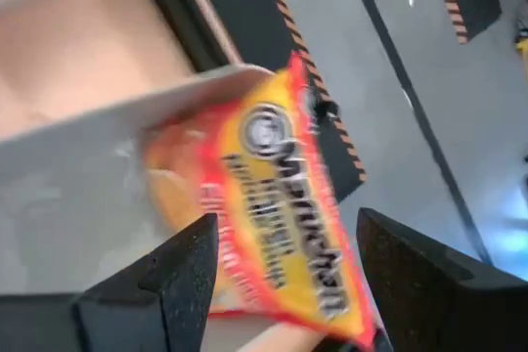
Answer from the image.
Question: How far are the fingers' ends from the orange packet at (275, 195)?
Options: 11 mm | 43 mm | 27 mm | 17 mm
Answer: 43 mm

